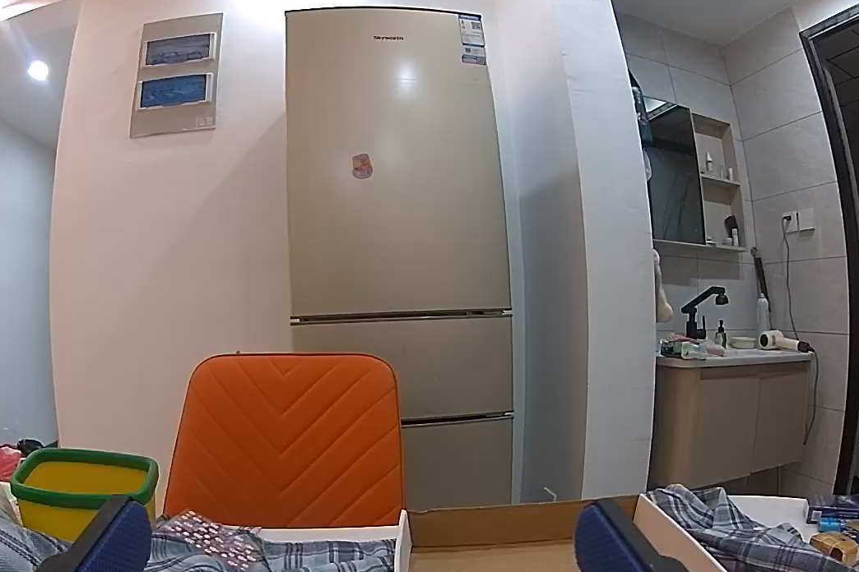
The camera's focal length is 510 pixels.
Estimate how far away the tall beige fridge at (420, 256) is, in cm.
117.7
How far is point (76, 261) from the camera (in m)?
1.553
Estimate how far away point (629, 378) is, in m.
1.251
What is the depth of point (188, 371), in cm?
160.0
